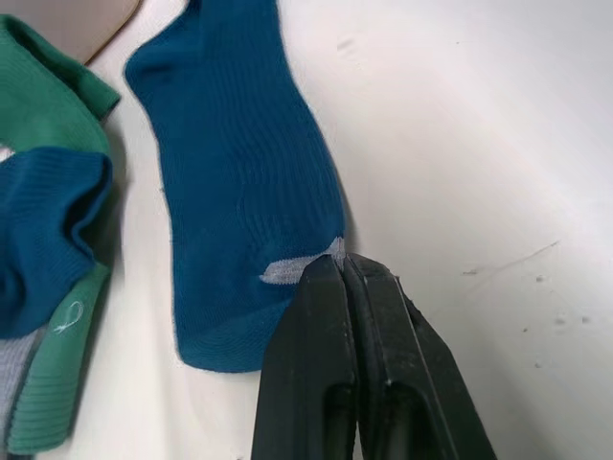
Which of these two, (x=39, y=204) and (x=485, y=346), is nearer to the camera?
(x=485, y=346)

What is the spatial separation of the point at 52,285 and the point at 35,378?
0.132 ft

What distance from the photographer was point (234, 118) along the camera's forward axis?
153 mm

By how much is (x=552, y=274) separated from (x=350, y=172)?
6.3cm

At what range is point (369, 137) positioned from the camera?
0.12m

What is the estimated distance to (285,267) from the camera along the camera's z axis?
0.11 meters

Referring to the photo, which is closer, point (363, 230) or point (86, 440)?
point (363, 230)

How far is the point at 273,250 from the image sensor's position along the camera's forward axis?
0.374ft

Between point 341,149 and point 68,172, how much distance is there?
14.1 centimetres

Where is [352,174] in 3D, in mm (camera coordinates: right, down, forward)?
(15, -17, 122)

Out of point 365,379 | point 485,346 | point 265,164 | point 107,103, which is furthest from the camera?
point 107,103

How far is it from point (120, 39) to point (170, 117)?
0.475 ft

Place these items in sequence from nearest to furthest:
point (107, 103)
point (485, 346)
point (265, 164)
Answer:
point (485, 346), point (265, 164), point (107, 103)

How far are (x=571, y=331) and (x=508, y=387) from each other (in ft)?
0.06

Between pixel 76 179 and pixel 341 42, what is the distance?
0.456 ft

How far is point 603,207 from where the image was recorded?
8.8 centimetres

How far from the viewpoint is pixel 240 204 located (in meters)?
0.13

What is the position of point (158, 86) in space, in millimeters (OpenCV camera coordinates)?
(-78, -76, 200)

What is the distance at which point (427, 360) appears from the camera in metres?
0.06

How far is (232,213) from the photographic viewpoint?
130 millimetres

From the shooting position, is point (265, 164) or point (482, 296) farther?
point (265, 164)

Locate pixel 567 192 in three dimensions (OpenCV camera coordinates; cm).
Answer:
(6.6, -0.9, 9.3)

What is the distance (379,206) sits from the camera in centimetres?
11.5
